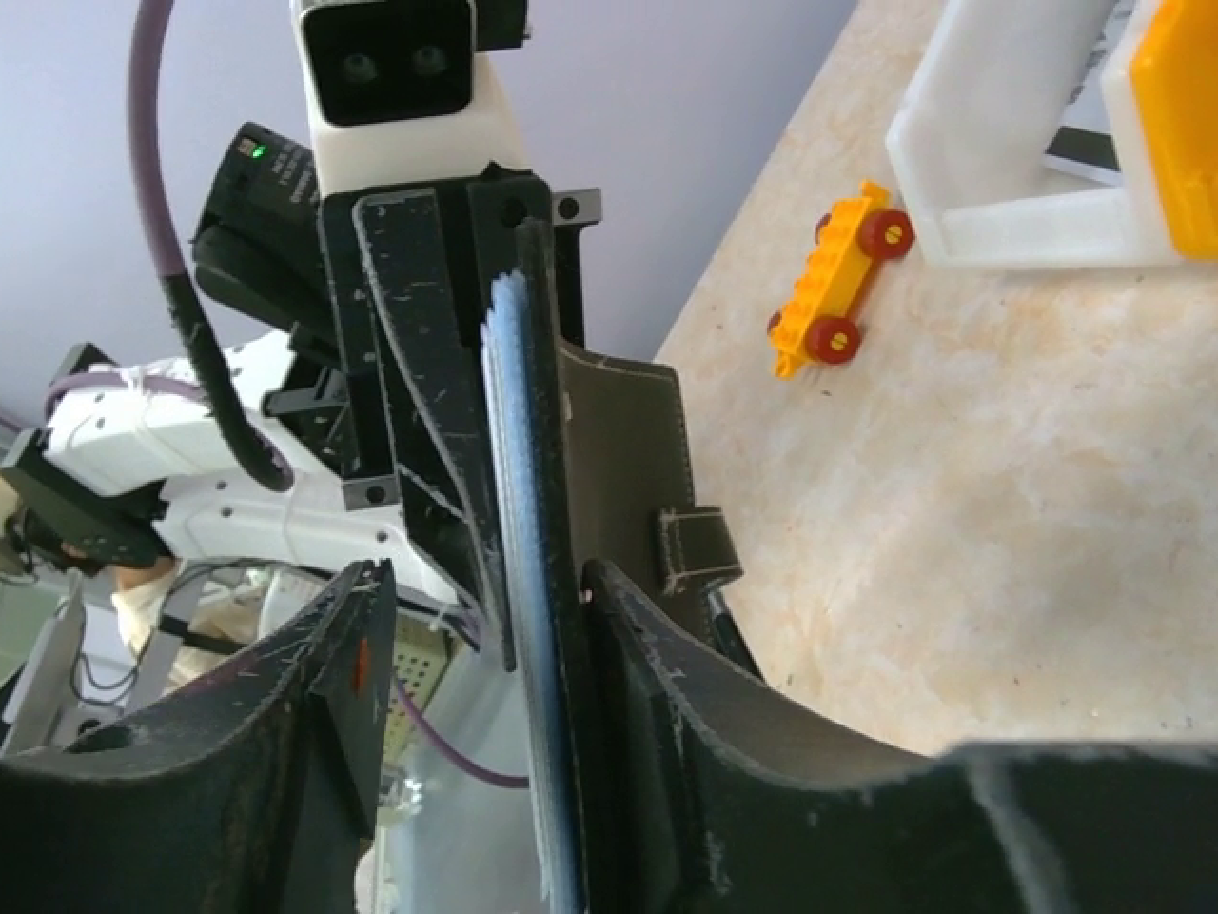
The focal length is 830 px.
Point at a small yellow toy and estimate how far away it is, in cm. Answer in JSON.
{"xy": [864, 229], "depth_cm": 45.5}
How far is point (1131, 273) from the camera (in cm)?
31.8
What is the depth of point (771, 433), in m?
0.516
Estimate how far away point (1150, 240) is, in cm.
27.5
